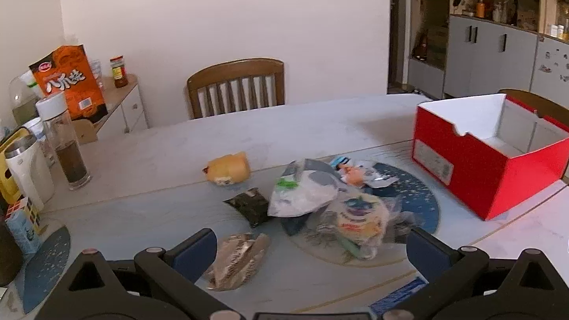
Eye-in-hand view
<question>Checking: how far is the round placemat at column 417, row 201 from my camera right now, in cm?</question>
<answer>It's about 42 centimeters away.</answer>
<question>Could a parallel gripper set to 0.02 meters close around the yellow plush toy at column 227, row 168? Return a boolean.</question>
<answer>false</answer>
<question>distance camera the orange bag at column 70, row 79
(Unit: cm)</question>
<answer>About 58 centimeters.</answer>
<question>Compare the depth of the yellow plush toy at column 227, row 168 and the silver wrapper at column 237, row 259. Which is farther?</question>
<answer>The yellow plush toy, I'd say.</answer>
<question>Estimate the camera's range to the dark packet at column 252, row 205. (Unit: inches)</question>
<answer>Around 16 inches.</answer>
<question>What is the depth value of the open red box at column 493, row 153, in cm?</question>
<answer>It's 34 centimeters away.</answer>
